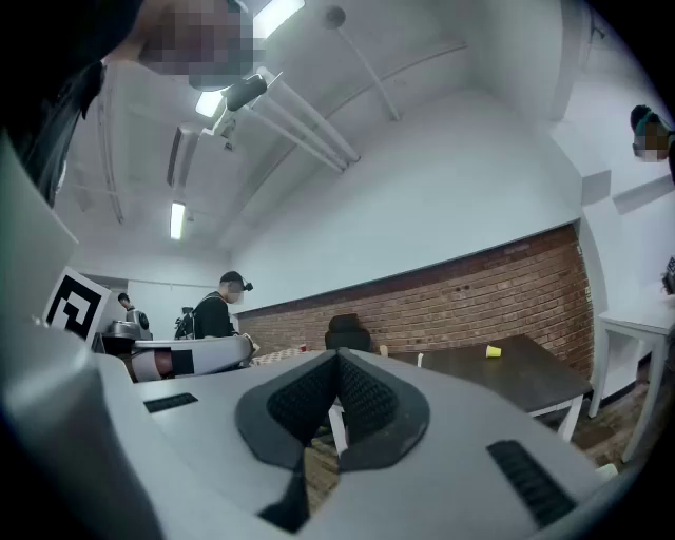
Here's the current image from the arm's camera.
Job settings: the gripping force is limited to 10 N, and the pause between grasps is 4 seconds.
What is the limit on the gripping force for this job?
The gripping force is limited to 10 N.

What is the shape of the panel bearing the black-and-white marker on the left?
The panel is roughly square.

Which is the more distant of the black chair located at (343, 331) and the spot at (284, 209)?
The spot at (284, 209).

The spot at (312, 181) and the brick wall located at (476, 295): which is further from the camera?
The spot at (312, 181).

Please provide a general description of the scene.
The view shows an indoor room with white upper walls, a band of brickwork, and bright ceiling lights, with a dark gripper in the foreground. Several people are present, including one in a dark top and a cap, and tables stand around the room.

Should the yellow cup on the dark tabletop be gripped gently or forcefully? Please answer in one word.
Gently

